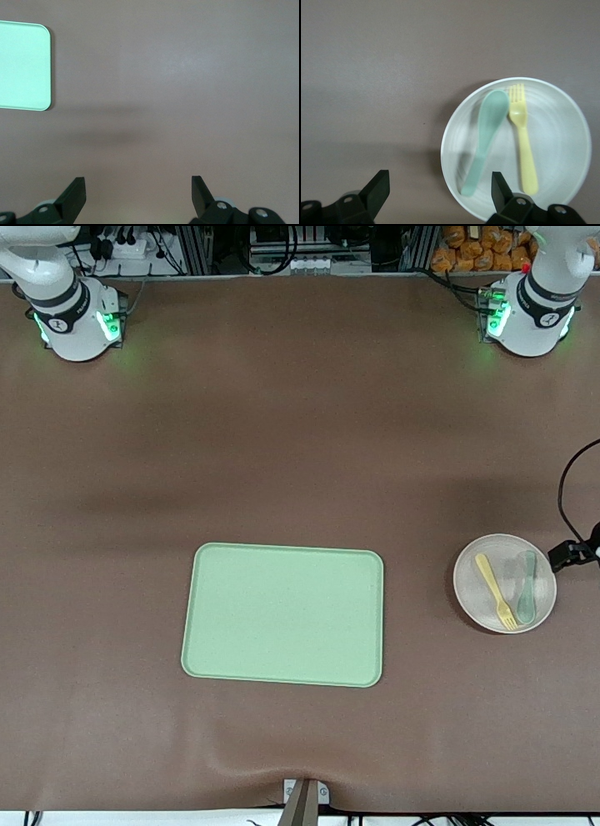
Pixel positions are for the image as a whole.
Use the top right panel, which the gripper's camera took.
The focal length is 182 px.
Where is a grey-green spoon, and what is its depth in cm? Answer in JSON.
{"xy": [487, 140], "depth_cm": 24.1}
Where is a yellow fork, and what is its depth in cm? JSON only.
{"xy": [524, 149], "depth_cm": 25.4}
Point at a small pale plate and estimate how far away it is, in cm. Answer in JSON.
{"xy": [562, 140], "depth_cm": 26.1}
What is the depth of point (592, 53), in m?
0.258
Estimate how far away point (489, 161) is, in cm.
26.0
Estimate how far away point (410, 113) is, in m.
0.248
